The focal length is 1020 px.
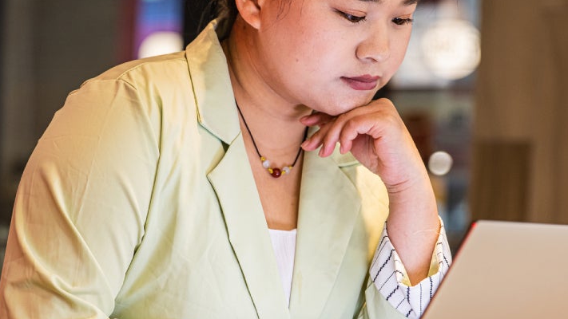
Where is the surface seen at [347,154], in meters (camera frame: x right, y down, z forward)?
(0.09, -0.01, 1.52)

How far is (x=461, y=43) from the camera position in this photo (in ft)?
12.2

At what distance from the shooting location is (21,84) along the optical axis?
17.0ft

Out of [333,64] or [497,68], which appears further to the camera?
[497,68]

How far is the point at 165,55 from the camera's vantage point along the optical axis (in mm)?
1503

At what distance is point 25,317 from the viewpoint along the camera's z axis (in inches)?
44.3

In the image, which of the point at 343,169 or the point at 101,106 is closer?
the point at 101,106

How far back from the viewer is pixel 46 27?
523 centimetres

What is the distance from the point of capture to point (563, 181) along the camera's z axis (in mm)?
2920

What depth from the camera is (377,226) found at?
149cm

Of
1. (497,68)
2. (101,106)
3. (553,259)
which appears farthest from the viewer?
(497,68)

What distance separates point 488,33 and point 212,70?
188 cm

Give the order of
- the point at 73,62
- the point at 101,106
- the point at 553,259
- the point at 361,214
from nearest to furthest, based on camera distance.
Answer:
the point at 553,259 < the point at 101,106 < the point at 361,214 < the point at 73,62

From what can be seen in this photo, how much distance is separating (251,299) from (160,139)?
24 centimetres

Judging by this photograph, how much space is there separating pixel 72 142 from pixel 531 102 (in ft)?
6.76

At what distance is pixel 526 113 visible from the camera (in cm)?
304

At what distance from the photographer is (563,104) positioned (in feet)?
9.62

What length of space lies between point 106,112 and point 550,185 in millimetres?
1971

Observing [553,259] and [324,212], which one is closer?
[553,259]

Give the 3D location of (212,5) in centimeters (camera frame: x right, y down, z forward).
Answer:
(-13, -28, 185)

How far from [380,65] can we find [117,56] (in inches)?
159

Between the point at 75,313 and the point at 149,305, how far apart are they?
18 centimetres

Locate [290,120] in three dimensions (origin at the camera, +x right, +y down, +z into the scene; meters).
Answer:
(0.01, -0.06, 1.49)
